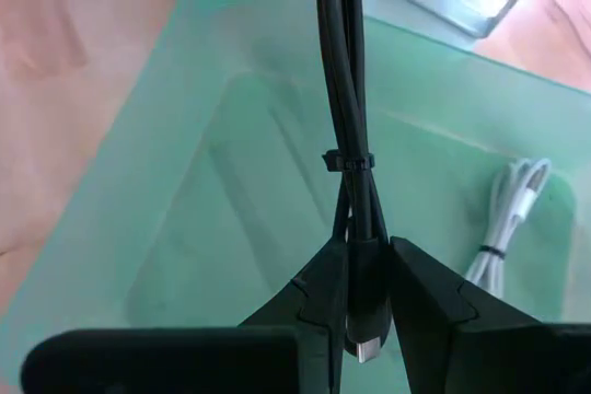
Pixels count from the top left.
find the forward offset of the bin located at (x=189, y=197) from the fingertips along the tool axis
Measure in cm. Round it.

10

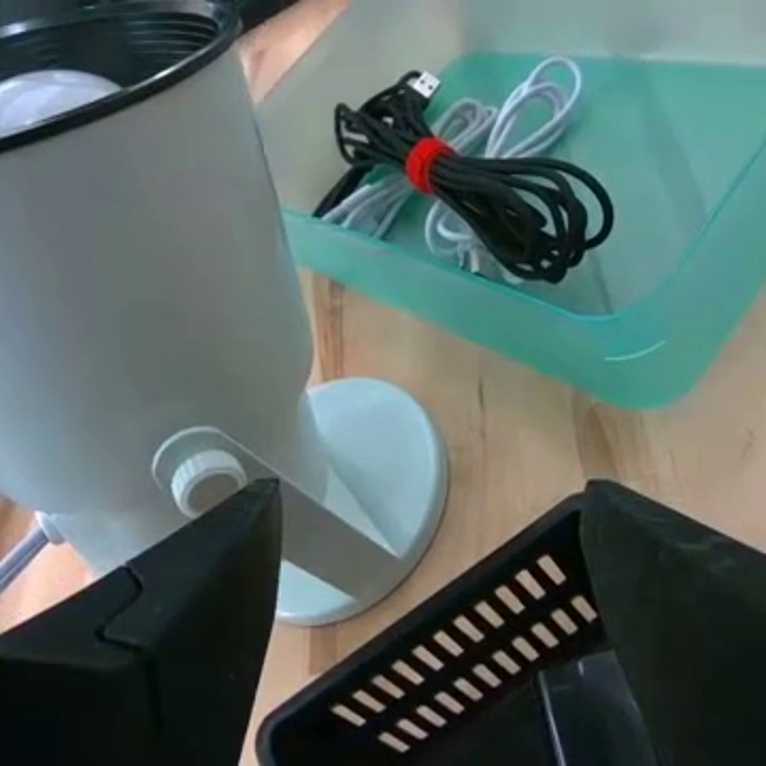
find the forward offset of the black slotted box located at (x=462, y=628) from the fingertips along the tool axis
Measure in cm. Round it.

5

